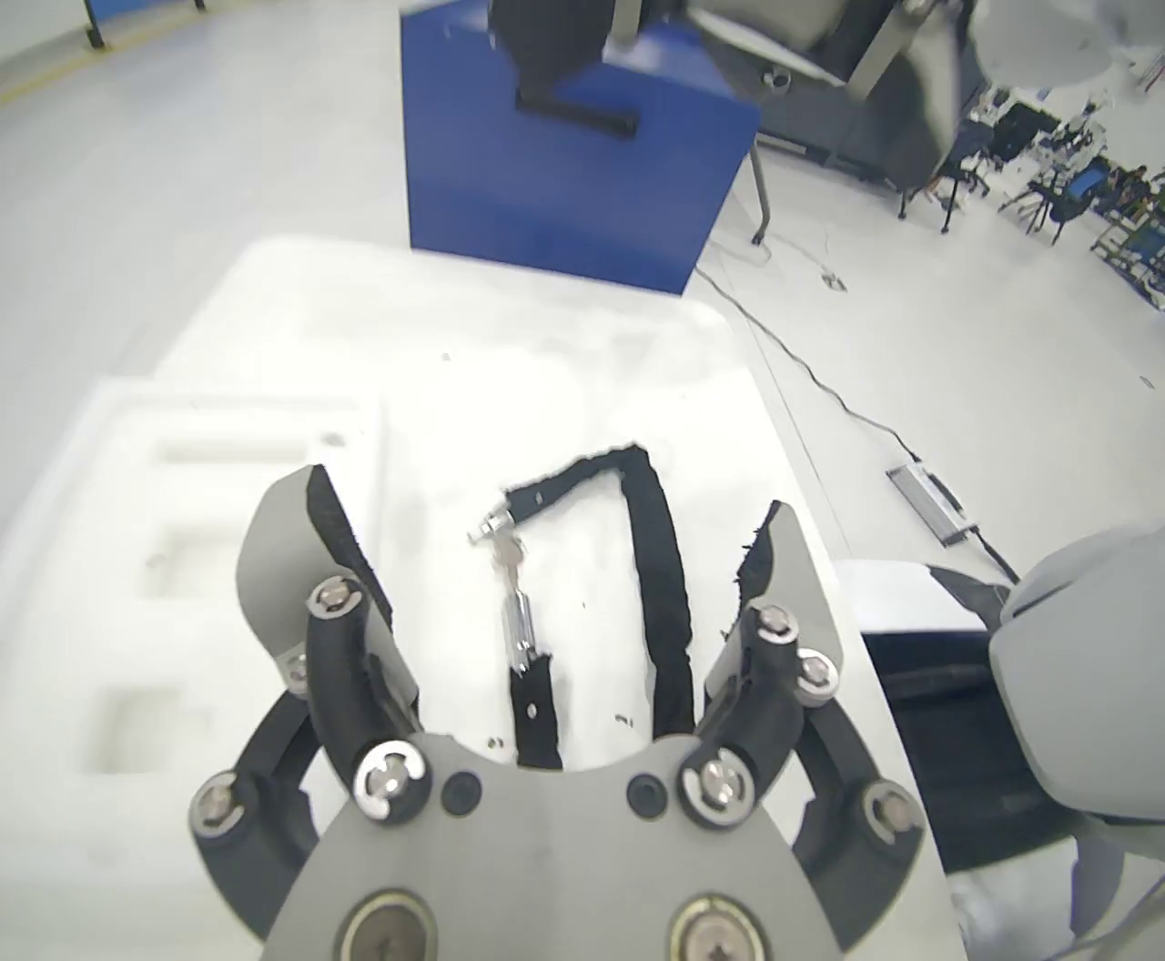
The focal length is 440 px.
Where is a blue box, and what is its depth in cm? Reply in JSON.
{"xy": [565, 166], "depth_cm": 51.9}
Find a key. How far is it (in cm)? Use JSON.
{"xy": [508, 554], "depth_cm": 32.4}
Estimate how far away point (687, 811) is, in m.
0.05
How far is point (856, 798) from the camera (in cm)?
6.6
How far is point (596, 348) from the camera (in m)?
0.49
